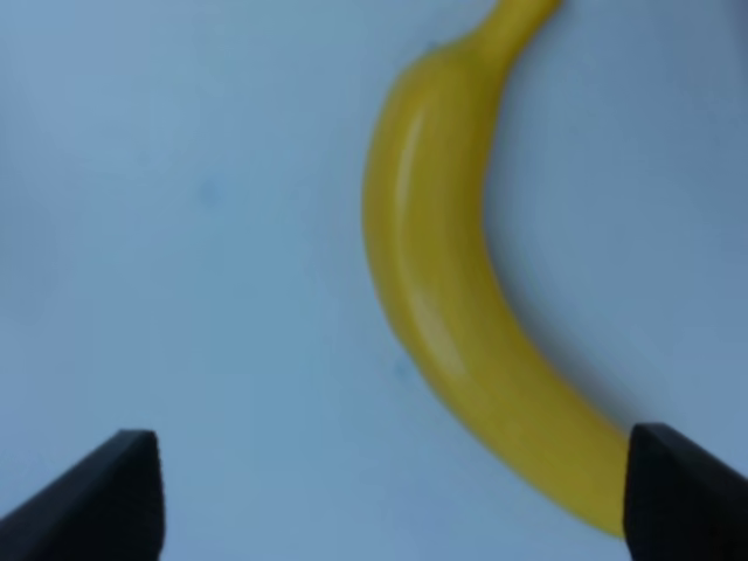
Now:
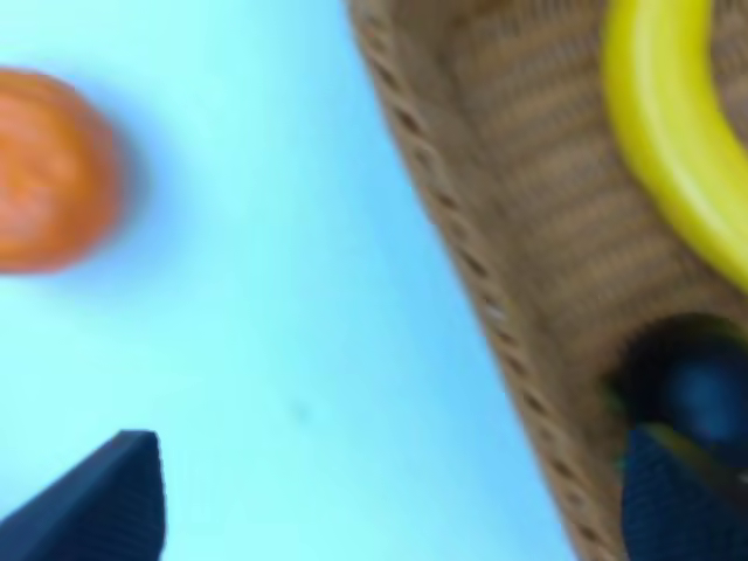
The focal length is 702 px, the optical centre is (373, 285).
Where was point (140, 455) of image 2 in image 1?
on the gripper
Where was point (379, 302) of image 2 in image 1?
out of view
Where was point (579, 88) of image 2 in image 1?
out of view
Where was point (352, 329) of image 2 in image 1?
out of view
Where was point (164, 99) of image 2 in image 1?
out of view
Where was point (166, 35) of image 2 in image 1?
out of view
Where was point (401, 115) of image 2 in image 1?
out of view
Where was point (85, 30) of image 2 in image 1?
out of view
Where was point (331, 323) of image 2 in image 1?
out of view
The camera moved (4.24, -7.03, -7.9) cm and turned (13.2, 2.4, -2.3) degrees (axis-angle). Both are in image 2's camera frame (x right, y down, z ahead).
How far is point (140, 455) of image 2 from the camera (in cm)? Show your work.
In image 1: it moves with the camera, so can't triangulate
Depth by eye ≈ 10.9 cm
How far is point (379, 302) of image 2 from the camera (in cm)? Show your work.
In image 1: out of view, so can't triangulate
Depth by eye ≈ 30.7 cm
